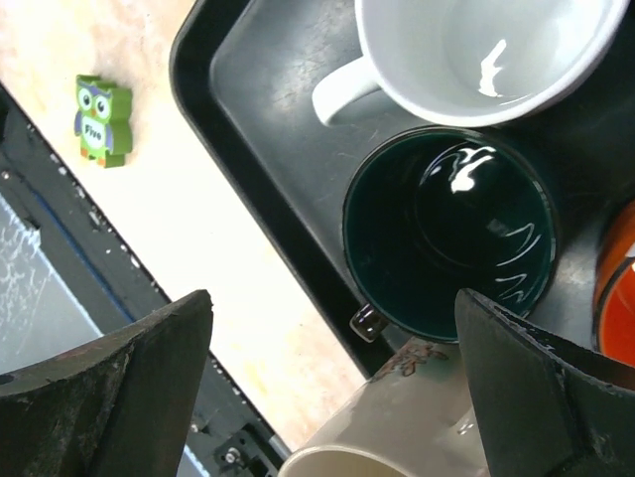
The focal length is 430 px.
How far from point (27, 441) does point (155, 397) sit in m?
0.042

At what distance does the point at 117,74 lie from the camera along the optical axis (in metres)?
0.371

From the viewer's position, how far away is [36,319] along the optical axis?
558 mm

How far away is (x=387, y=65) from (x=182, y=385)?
0.425 feet

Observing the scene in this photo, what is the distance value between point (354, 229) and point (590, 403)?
0.438 ft

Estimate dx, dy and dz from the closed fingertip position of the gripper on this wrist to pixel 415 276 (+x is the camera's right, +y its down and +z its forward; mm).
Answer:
(46, -1, 74)

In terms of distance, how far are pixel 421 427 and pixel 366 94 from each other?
0.433 ft

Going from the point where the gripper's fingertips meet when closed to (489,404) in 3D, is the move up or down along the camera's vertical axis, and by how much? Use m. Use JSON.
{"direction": "down", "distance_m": 0.024}

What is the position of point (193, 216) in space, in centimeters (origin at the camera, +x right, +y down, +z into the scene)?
(-10.3, -1.9, 36.6)

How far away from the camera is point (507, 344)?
0.100 m

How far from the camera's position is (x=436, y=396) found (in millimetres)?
173

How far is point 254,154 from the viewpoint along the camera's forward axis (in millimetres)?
312

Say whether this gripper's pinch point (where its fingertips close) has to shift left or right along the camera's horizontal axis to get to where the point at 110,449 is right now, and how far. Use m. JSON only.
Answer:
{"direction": "left", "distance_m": 0.046}

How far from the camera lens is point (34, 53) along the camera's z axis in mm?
427

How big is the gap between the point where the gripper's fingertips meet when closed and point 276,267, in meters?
0.186

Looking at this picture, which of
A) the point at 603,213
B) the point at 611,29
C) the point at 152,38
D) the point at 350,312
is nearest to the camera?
the point at 611,29

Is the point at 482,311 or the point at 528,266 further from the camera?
the point at 528,266

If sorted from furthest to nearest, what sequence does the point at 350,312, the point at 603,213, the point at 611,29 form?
the point at 350,312 → the point at 603,213 → the point at 611,29

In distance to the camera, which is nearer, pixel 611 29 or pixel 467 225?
pixel 611 29

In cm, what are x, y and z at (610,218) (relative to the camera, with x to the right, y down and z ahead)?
(14.6, -1.0, 20.3)

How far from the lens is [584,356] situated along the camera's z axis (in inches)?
3.31

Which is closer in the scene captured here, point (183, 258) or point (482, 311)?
point (482, 311)

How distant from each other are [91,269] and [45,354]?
0.194m

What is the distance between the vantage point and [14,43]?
0.442 m

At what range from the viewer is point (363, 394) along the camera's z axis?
19.0cm

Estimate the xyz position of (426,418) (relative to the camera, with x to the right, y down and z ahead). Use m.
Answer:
(0.041, 0.068, 0.159)

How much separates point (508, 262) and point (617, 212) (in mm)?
57
